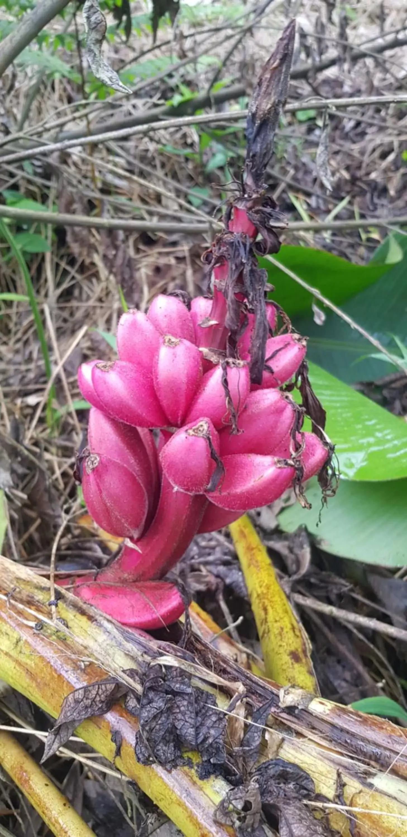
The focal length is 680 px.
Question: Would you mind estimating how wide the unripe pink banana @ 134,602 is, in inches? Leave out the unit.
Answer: 1.1

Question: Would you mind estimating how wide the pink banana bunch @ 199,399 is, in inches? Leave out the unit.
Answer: 5.8

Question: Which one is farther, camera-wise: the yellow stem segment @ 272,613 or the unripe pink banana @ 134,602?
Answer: yellow stem segment

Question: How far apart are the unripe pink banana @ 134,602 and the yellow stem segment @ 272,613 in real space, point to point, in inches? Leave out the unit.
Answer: 4.8

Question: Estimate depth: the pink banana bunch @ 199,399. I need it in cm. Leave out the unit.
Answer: 37.6

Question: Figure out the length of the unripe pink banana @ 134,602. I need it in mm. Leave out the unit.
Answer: 69

